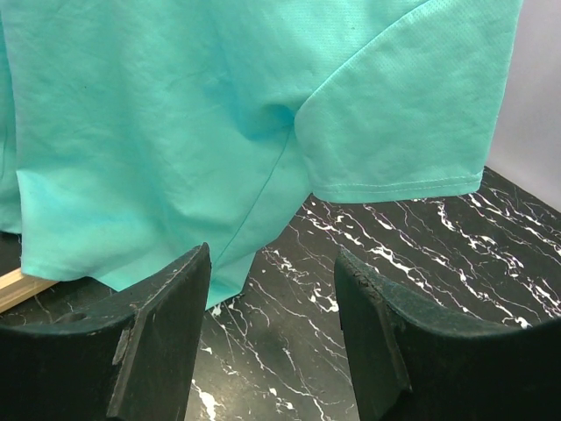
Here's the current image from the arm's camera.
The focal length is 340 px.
Is the spot at x=31, y=20 nearer the camera than the spot at x=318, y=406, or is it the reverse? Answer in a sentence.
The spot at x=31, y=20 is closer to the camera.
Could you estimate how far the spot at x=82, y=78 is from the camera? Answer in a sentence.
The spot at x=82, y=78 sits about 0.30 m away.
Depth check: is the spot at x=264, y=174 in front of the spot at x=444, y=62 from the camera's point of view?
No
Which of these is closer to the viewer: the spot at x=141, y=165 or the spot at x=507, y=289? Answer in a sentence.
I'd say the spot at x=141, y=165.
What's the as-the-crow-flies distance from the spot at x=318, y=406 to the spot at x=31, y=20? Tell me briefly.
About 0.45 m apart.
The spot at x=444, y=62 from the spot at x=507, y=289, distance? Tell me briefly.
Around 0.48 m, point to point.
